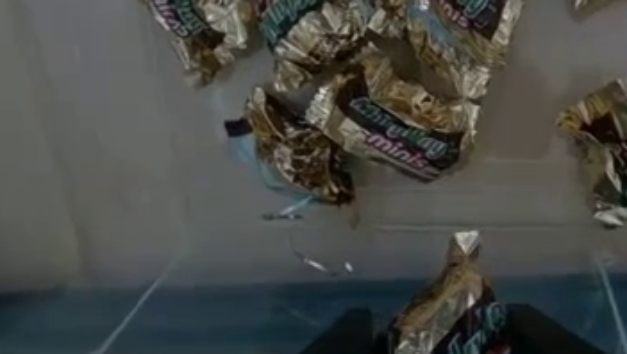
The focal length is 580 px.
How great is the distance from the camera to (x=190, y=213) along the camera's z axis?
8.61 inches

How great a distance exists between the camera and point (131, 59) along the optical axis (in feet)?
0.68

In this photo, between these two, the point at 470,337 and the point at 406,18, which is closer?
the point at 470,337

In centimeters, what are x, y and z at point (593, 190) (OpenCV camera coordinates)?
(8.9, 0.4, 17.6)

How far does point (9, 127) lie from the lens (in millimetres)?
226

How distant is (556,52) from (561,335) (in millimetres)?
115

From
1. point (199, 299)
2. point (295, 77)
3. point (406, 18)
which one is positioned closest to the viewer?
point (406, 18)

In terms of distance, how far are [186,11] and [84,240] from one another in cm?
10.5

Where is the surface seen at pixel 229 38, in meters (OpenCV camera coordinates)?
(-0.024, -0.041, 0.181)

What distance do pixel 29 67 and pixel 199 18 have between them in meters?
0.08

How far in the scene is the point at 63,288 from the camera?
243 mm

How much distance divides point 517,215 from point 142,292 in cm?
14.6

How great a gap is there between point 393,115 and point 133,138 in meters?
0.10

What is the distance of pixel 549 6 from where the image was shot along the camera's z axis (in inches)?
6.70

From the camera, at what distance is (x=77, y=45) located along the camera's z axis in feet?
0.69

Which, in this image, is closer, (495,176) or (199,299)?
(495,176)

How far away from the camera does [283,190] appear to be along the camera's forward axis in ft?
0.60

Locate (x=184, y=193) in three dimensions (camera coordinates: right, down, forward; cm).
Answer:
(-4.6, 0.7, 21.7)

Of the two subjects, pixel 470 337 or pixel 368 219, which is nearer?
pixel 470 337

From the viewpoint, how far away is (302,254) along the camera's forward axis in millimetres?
213

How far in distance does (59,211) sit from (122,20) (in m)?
0.08

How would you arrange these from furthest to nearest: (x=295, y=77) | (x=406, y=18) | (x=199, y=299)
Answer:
(x=199, y=299) > (x=295, y=77) > (x=406, y=18)

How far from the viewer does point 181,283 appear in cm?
22.9
